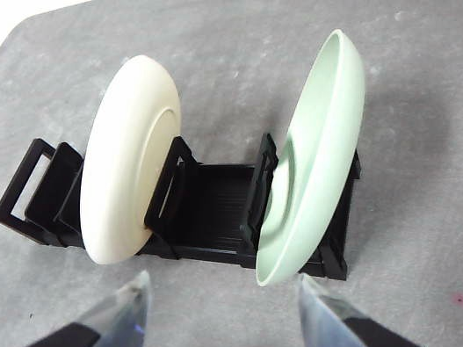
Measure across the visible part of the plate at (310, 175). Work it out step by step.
Actual span ≈ 15.9 cm
Edge pixels: (275, 282), (353, 45)
Span in pixels = √((353 - 275)² + (282 - 45)²) = 250 px
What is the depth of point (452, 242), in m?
0.33
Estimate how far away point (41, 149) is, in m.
0.52
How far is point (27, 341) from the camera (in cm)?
46.0
